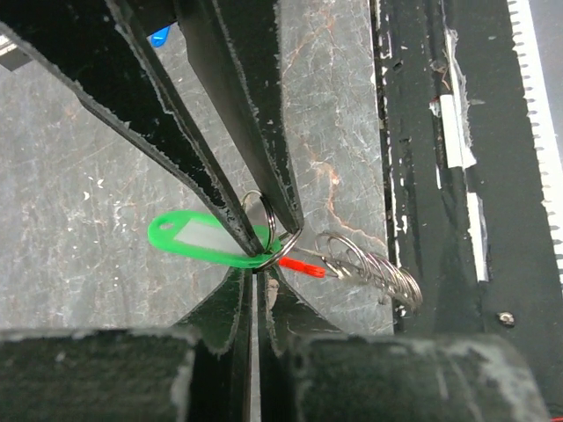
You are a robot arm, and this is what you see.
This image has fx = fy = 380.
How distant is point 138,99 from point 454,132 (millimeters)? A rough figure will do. 322 millimeters
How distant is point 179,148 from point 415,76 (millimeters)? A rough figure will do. 335 millimeters
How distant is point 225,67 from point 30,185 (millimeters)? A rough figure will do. 524 millimeters
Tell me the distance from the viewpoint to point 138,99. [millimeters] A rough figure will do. 74 millimeters
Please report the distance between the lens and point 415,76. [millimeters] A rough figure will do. 363 millimeters
